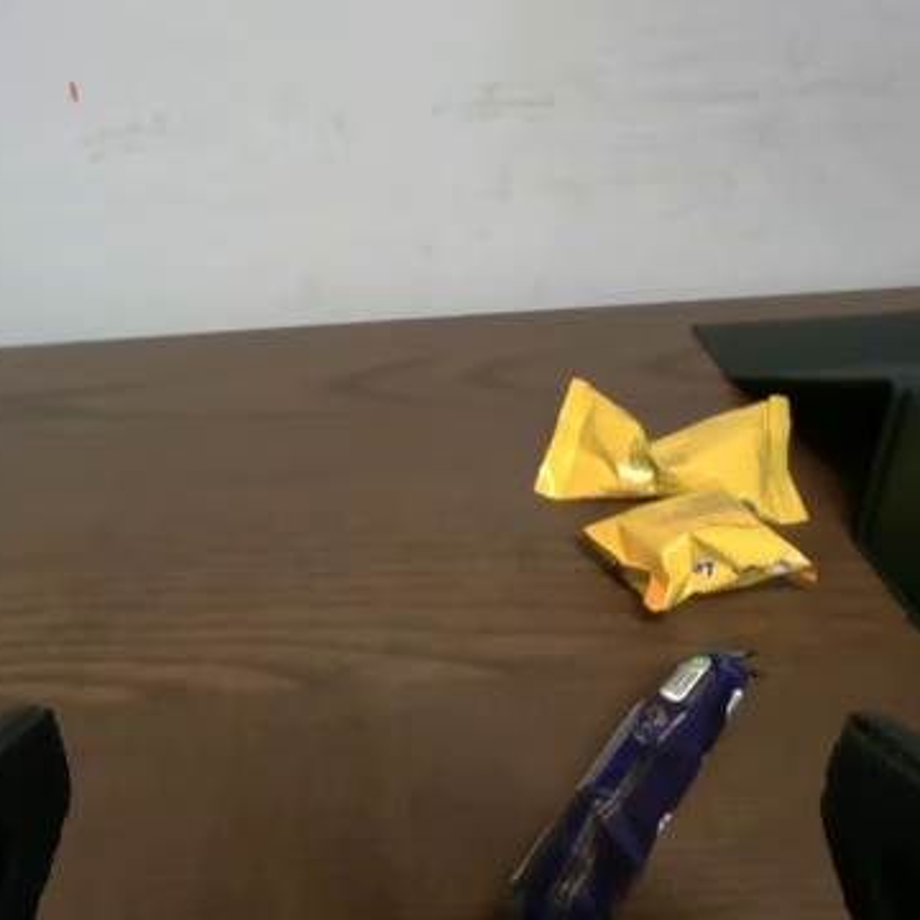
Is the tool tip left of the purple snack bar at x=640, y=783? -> Yes.
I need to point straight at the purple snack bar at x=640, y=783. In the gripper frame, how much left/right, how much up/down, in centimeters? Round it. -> right: 6; down: 12
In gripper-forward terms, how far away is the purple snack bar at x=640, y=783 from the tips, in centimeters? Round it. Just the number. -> 11
